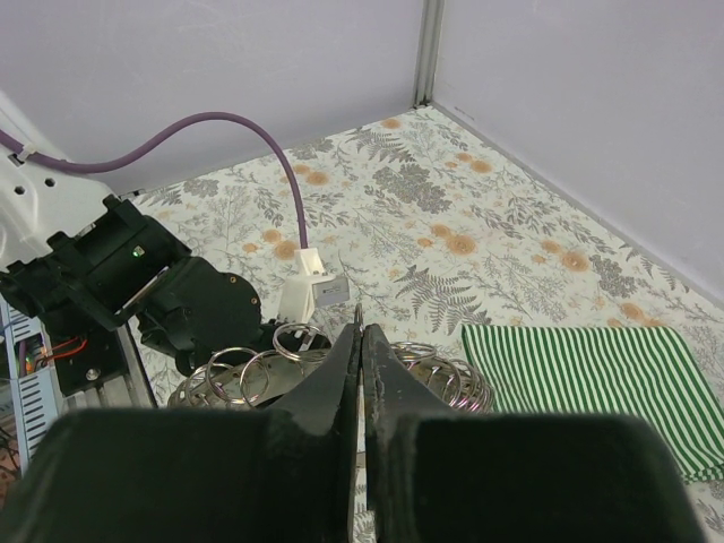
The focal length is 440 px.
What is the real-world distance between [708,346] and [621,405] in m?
0.18

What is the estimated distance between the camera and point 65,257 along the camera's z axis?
0.30 m

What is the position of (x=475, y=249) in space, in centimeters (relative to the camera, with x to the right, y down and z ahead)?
(16.7, -4.1, 67.5)

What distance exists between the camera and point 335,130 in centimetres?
95.1

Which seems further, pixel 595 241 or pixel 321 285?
pixel 595 241

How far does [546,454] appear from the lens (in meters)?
0.03

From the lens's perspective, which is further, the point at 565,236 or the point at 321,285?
the point at 565,236

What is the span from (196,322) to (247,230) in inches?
16.22

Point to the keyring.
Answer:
[253, 368]

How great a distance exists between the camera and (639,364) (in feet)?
1.77

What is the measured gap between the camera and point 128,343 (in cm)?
54.6

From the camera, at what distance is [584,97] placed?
701 millimetres

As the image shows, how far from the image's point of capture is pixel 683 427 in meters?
0.48

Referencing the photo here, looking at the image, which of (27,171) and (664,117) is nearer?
(27,171)

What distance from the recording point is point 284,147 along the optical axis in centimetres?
87.9

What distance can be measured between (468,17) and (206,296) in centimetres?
78.9

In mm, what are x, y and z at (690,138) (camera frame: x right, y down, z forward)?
(442, -188, 595)

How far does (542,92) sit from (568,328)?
1.415 feet
